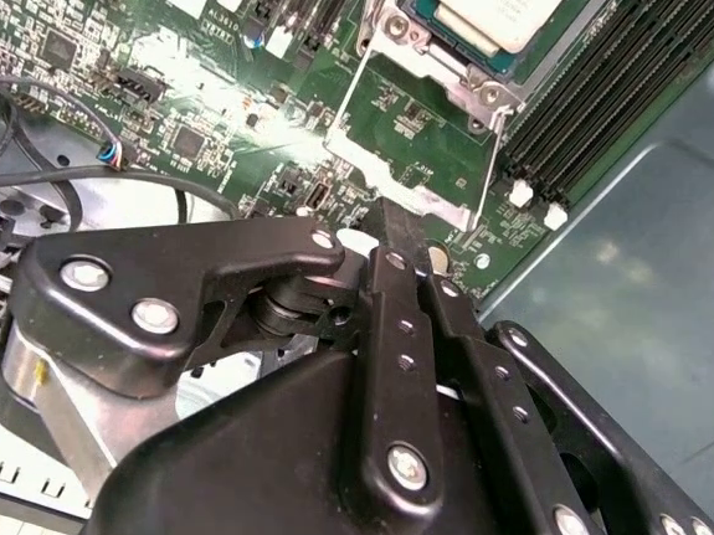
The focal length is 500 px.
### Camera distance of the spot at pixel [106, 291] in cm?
7 cm

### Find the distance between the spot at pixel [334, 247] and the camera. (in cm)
12 cm

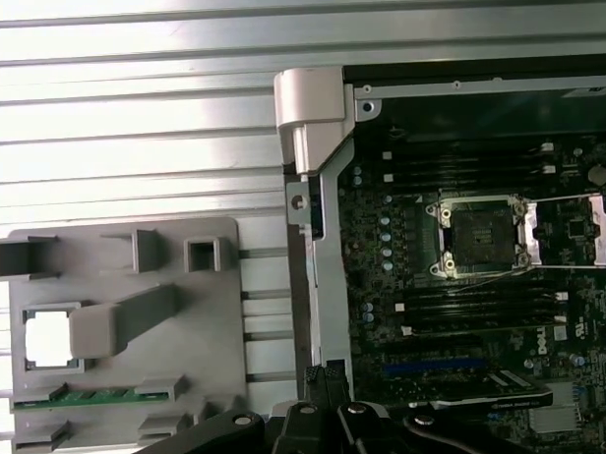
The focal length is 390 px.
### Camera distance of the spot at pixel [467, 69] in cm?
21 cm

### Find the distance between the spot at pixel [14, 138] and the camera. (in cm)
37 cm

